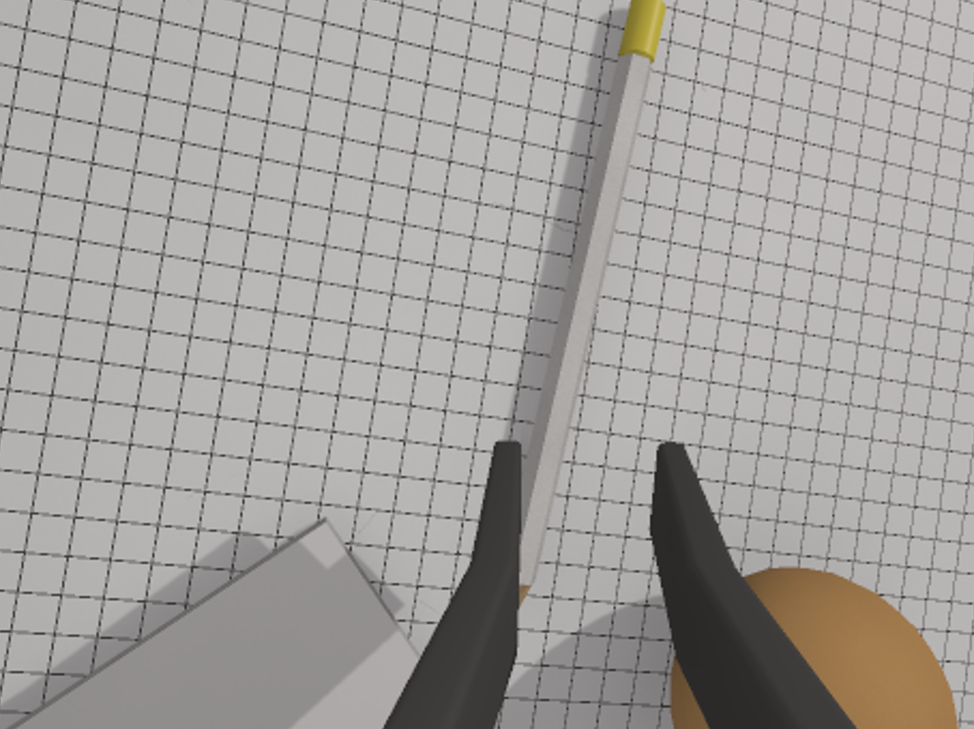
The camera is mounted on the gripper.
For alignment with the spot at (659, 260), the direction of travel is right.
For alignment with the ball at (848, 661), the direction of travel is right.
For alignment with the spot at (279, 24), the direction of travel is left.
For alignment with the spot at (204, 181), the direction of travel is left.
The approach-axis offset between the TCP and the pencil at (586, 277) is 49 millimetres.
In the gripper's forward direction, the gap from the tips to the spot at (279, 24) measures 64 millimetres.
